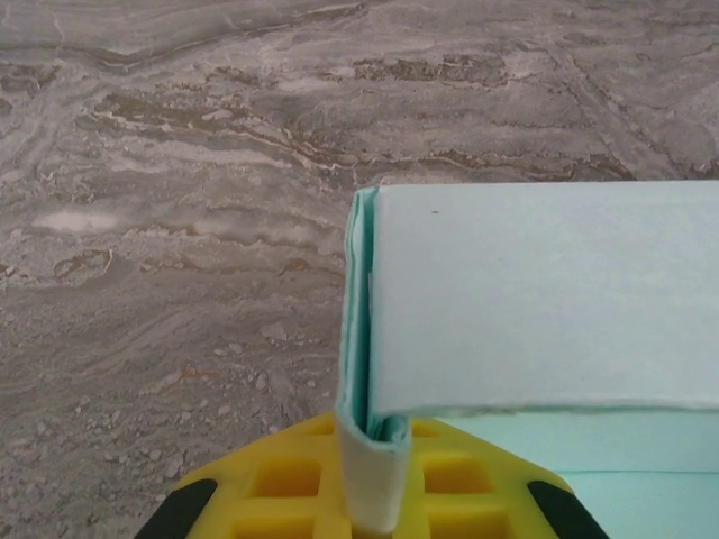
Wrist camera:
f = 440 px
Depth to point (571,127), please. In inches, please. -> I'd estimate 11.5 inches.
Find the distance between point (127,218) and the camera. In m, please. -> The camera is 0.197 metres from point (127,218).
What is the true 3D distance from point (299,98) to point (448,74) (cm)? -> It's about 11.3 centimetres.
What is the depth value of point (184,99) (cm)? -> Around 25.4 centimetres.
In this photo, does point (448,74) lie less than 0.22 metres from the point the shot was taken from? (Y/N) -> N
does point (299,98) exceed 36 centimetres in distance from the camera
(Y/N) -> N
